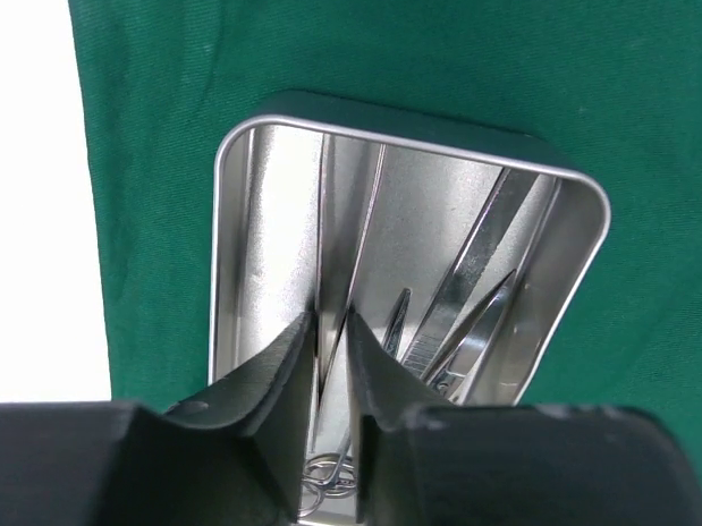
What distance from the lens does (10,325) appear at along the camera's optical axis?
0.536 ft

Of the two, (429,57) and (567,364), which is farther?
(567,364)

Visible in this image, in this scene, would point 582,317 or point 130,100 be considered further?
point 582,317

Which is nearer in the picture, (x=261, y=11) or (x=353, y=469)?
(x=261, y=11)

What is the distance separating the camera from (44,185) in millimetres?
133

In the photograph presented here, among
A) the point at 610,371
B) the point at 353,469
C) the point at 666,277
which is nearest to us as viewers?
the point at 666,277

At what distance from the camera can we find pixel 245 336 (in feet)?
0.517

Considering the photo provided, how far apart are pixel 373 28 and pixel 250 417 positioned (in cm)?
9.1

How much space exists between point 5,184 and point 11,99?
1.09 inches

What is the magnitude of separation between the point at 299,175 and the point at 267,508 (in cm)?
8.6

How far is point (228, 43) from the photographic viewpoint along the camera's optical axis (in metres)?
0.108

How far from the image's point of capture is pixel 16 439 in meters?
0.032

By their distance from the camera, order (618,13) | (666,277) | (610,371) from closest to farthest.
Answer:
(618,13), (666,277), (610,371)

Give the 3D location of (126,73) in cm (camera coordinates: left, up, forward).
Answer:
(5.6, 4.7, 11.0)

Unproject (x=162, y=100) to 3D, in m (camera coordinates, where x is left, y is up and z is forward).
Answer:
(0.049, 0.042, 0.115)

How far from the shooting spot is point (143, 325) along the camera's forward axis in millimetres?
155

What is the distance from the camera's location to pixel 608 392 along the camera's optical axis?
16.0cm

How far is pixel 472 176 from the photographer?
0.123 metres

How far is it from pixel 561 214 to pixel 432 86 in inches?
1.94

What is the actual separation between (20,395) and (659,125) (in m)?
0.245

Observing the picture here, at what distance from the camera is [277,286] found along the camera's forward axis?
14.6cm

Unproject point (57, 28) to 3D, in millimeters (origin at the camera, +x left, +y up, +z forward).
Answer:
(74, 59, 111)

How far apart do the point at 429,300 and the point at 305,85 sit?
75 millimetres
